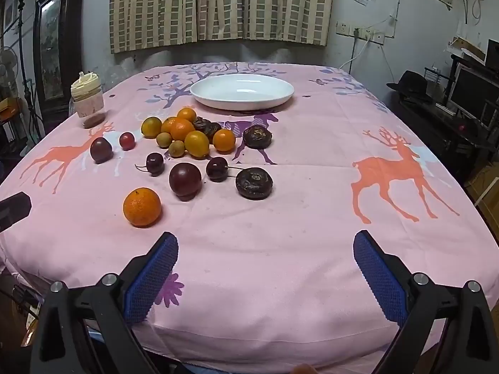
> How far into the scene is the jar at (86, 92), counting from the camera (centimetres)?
34.7 centimetres
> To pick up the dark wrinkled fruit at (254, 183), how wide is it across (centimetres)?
4.3 centimetres
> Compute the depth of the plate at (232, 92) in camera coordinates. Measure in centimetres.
55.1 centimetres
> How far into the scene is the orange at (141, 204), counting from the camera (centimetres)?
19.5 centimetres
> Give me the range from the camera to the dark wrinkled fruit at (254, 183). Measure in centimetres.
24.9 centimetres
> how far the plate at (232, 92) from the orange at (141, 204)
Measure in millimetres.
433 millimetres
